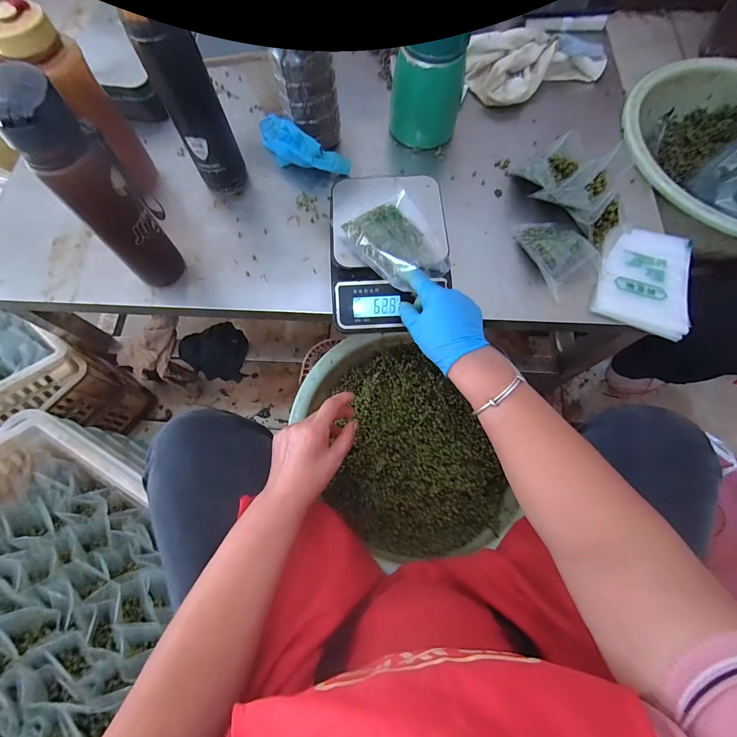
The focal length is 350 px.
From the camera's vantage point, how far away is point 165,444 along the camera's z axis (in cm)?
38.3

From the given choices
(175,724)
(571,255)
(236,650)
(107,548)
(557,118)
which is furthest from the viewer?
(557,118)

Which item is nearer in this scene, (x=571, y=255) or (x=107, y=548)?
(x=571, y=255)

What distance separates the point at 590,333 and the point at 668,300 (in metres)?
0.13

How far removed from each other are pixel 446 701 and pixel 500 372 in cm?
25.2

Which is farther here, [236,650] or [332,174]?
[332,174]

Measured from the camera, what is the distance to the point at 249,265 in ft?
1.65

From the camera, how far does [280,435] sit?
15.64 inches

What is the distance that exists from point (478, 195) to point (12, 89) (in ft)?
1.73

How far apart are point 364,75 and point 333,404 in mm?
619

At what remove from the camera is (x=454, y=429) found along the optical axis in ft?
1.80

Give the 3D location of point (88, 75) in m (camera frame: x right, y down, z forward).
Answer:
(-0.343, -0.358, 0.434)

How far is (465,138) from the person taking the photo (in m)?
0.58

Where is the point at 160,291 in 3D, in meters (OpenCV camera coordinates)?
(-0.285, -0.106, 0.486)

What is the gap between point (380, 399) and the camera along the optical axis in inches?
21.59

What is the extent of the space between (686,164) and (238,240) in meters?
0.79

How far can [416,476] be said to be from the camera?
494mm

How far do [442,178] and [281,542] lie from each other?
21.49 inches

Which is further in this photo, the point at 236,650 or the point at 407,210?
the point at 407,210

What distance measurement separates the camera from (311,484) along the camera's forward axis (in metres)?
0.37

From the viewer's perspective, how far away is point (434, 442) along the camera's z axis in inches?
20.80

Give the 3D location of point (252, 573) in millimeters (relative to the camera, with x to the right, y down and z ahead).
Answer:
(-106, 187, 323)

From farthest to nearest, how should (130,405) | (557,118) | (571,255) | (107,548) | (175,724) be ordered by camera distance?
1. (130,405)
2. (557,118)
3. (107,548)
4. (571,255)
5. (175,724)
